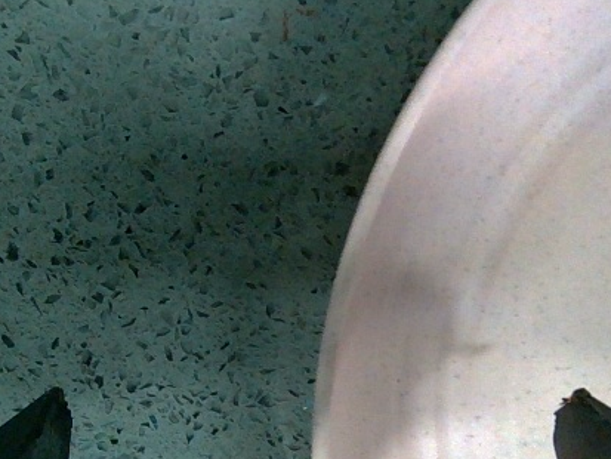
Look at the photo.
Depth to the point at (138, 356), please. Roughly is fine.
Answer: 119 mm
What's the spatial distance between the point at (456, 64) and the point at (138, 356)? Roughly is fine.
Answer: 81 mm
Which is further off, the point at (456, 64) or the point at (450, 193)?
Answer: the point at (450, 193)
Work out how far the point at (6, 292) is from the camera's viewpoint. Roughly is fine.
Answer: 115 mm
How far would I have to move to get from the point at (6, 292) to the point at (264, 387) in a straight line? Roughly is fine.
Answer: 56 mm
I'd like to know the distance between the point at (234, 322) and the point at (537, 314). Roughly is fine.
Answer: 64 mm
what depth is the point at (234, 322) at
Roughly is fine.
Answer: 121 mm
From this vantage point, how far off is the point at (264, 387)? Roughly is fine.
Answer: 122 mm
